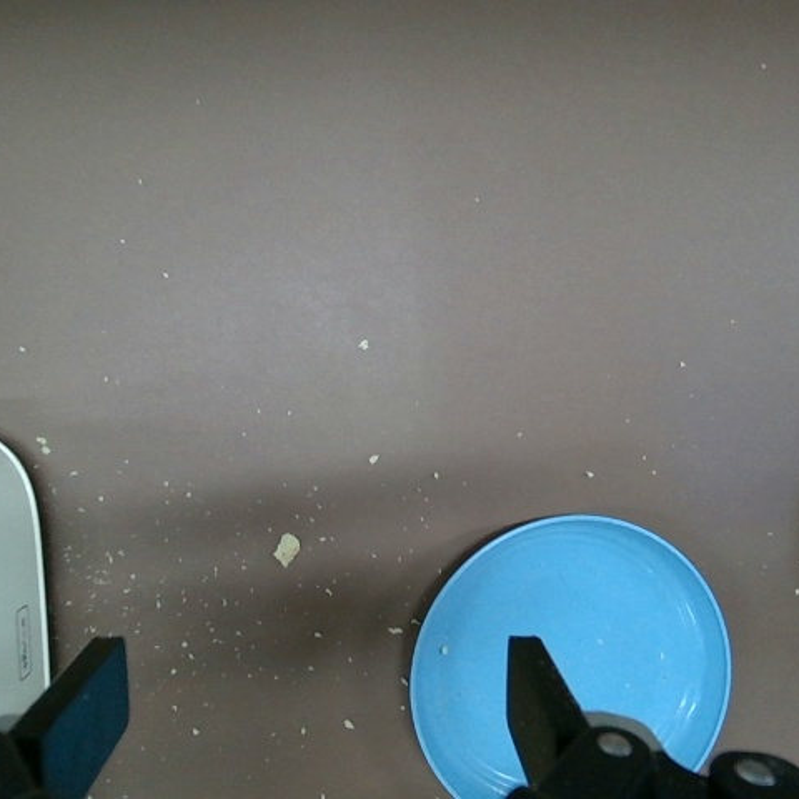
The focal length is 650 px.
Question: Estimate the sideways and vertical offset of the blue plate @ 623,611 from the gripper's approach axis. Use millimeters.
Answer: right 175 mm / down 87 mm

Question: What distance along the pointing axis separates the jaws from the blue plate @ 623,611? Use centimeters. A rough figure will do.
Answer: 23 cm

